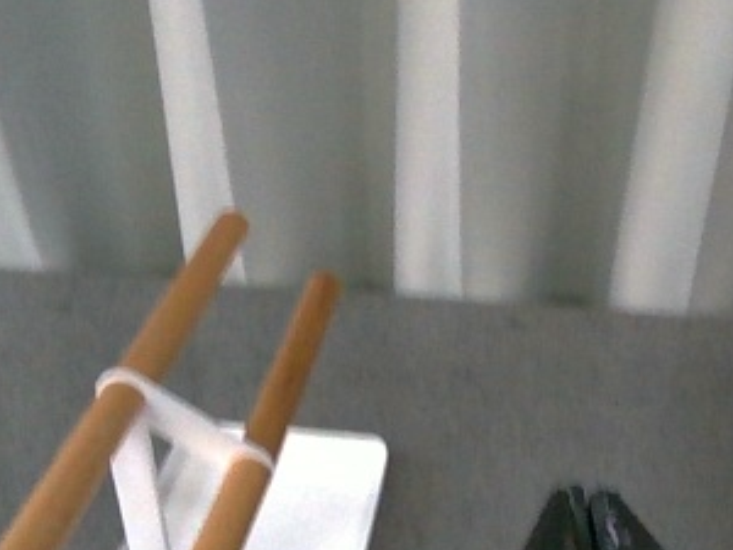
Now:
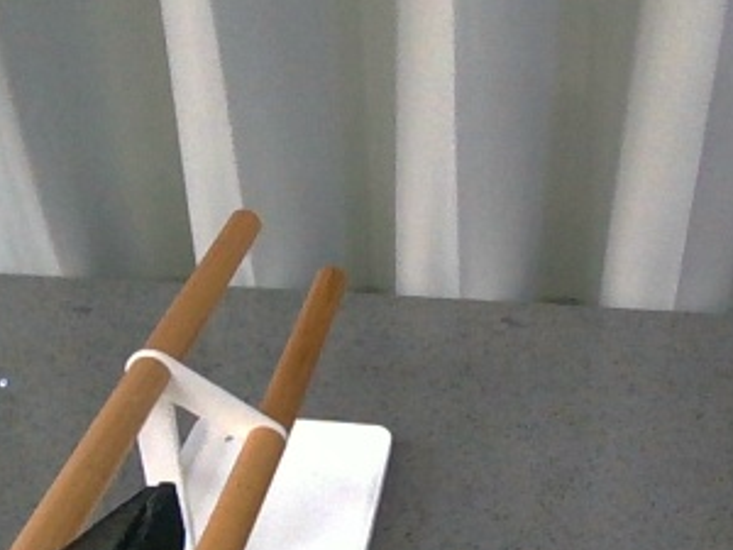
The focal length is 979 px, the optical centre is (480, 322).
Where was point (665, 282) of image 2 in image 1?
[678, 284]
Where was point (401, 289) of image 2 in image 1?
[400, 289]
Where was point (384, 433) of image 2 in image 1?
[380, 446]
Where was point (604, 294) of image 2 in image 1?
[613, 296]
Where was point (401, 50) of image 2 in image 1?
[403, 37]
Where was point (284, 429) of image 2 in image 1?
[270, 455]
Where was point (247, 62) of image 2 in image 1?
[239, 49]
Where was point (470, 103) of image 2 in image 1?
[475, 96]
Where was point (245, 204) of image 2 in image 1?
[235, 200]
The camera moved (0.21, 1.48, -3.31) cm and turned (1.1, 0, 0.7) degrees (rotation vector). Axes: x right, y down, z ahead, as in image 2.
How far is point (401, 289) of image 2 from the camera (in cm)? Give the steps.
In image 1: (400, 289)
Lens distortion: small
Corrected for the turn = (400, 289) rotated by (-1.1, 0, -0.7) degrees = (400, 309)
Parallax in y = 309 − 289 = 20 px
Pixels from centre = 309 − 322 = -13 px
Depth = (focal length × move down − pixels from centre × move ahead) / parallax = (979 × 1.48 − (-13) × (-3.31)) / 20 = (1448.92 − 43.03) / 20 = 1405.89 / 20 = 70.3 cm
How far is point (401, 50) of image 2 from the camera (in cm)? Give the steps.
In image 1: (403, 37)
Lens distortion: small
Corrected for the turn = (403, 37) rotated by (-1.1, 0, -0.7) degrees = (400, 58)
Parallax in y = 58 − 50 = 8 px, too small to triangulate
Estimated depth ≈ 60.5 cm
